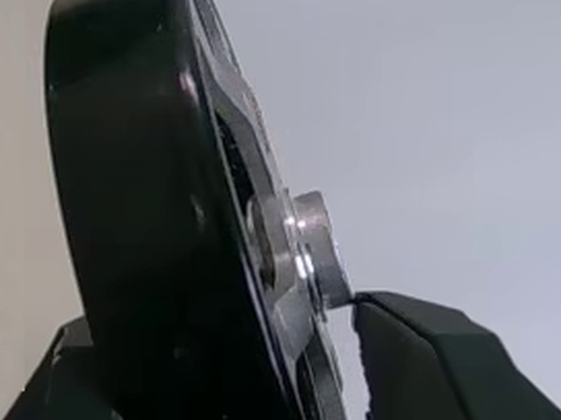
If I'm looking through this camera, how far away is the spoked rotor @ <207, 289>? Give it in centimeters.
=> Roughly 7.6 centimetres
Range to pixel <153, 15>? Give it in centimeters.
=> Roughly 8.6 centimetres
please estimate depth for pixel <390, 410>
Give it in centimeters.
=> Roughly 9.5 centimetres
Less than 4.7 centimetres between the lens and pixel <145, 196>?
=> No
